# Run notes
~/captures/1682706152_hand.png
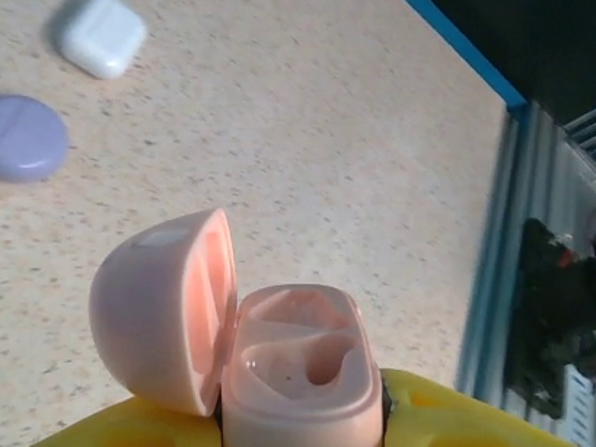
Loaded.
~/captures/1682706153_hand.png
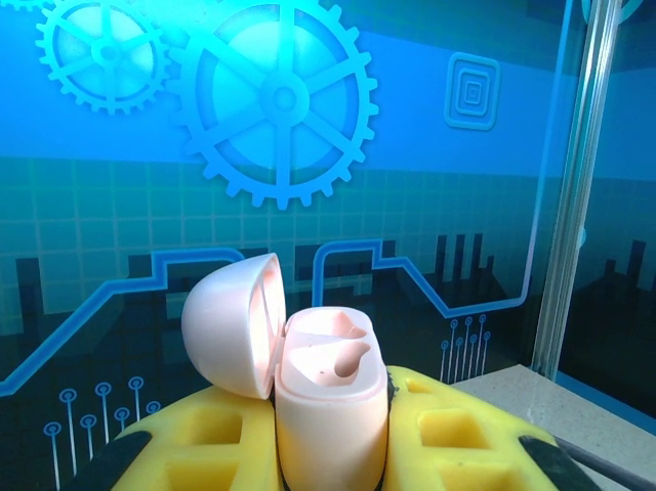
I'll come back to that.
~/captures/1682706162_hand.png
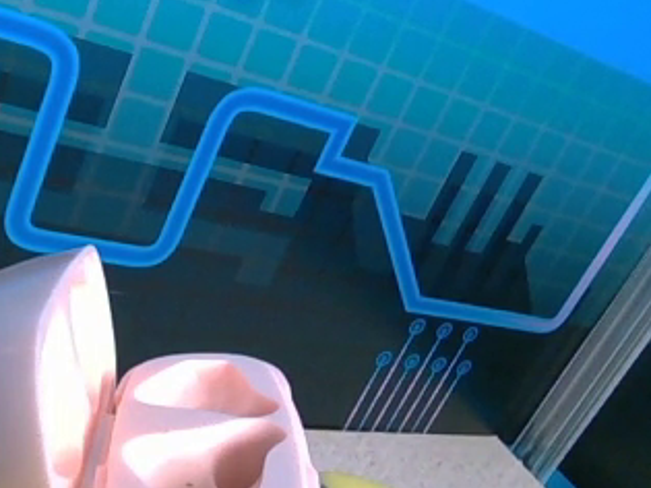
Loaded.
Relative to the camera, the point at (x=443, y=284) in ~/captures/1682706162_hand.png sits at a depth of 763 millimeters.
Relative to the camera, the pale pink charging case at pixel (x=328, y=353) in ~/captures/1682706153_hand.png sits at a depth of 79 millimeters.
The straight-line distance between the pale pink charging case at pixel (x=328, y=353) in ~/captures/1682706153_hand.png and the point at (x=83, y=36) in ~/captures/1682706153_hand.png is 485 millimeters.
